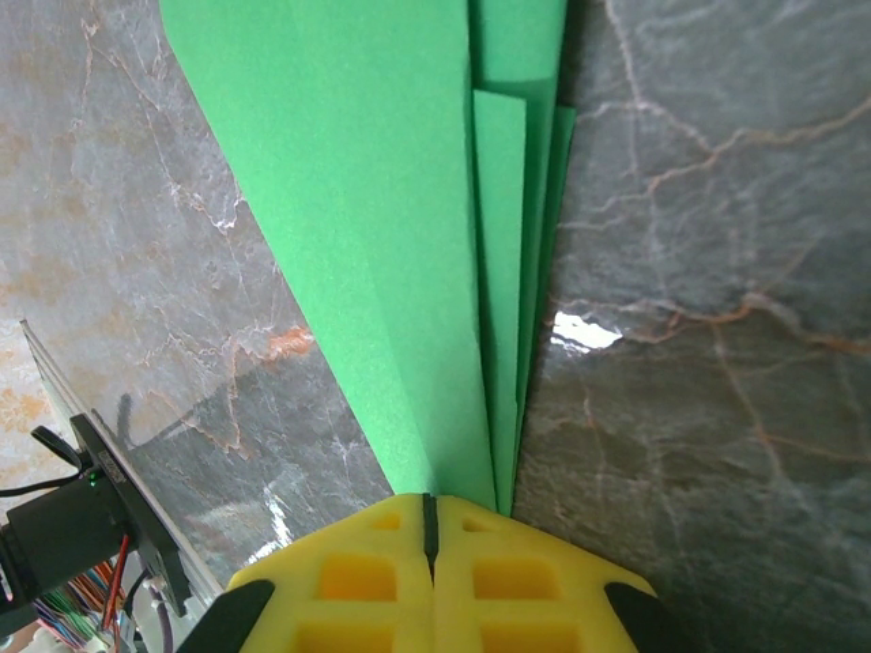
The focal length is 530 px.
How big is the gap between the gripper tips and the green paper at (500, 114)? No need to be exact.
3in

